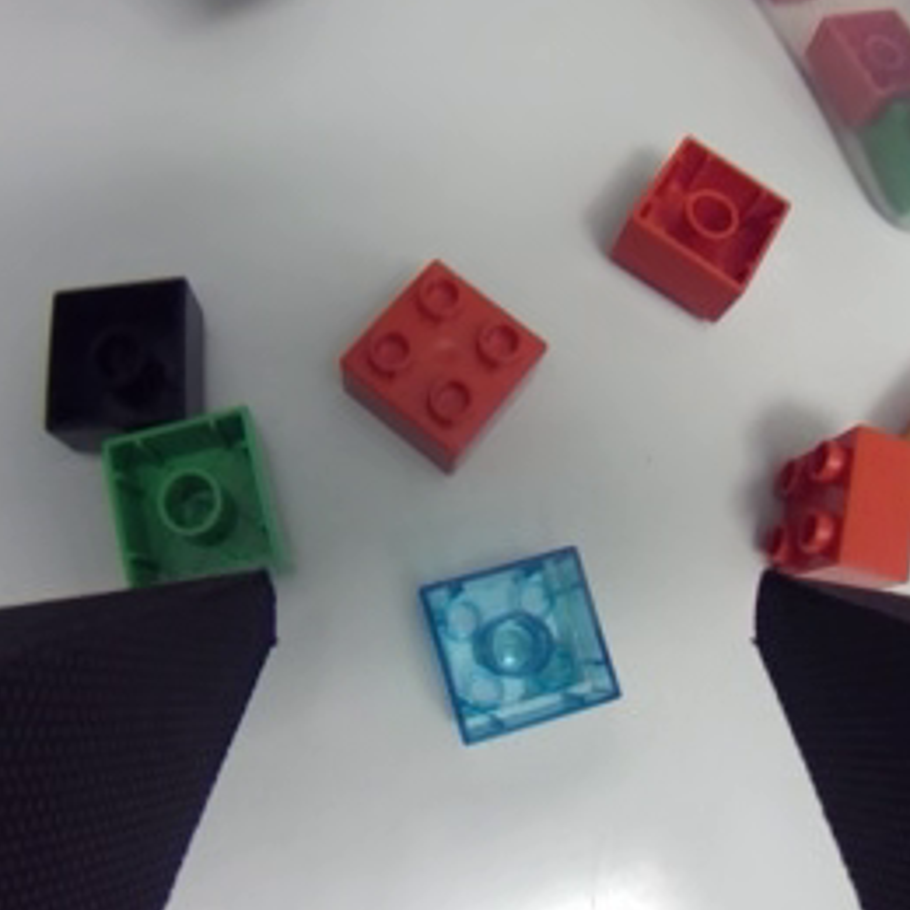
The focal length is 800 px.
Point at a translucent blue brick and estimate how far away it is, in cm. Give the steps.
Pixel: (530, 670)
Endpoints: (441, 667), (595, 620)
Apparent span = √((595 - 441)² + (667 - 620)²) = 161 px
Physical span ≈ 3.1 cm
Distance from the camera = focal length × physical span / apparent span = 800 × 3.1 / 161 = 15.4 cm
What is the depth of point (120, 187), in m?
0.186
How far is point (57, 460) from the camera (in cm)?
16.2
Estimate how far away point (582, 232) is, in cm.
20.1
